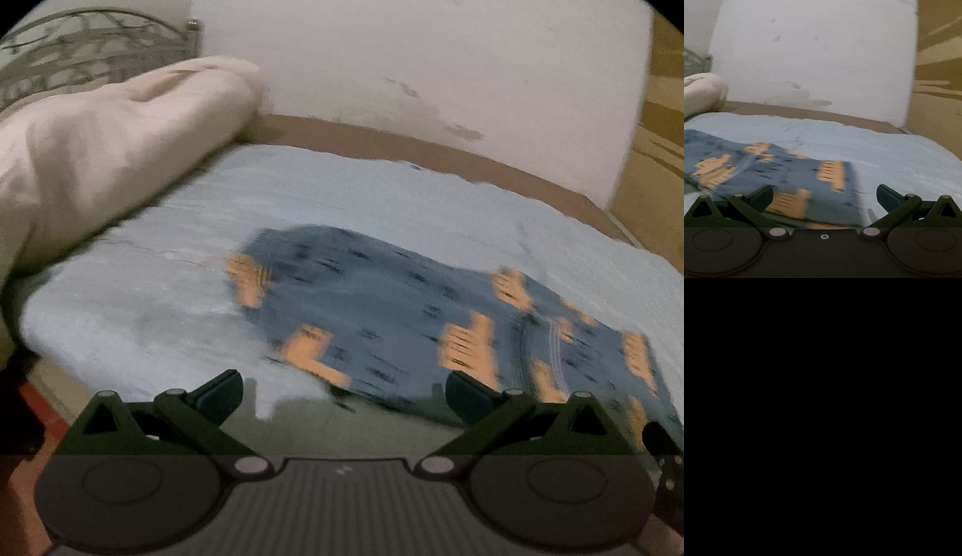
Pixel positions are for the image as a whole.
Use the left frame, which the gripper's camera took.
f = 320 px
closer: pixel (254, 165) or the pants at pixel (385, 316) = The pants at pixel (385, 316)
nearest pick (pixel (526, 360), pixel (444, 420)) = Pixel (444, 420)
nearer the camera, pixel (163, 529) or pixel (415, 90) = Pixel (163, 529)
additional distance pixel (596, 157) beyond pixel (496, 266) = 70 centimetres
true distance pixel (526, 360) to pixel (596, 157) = 153 centimetres
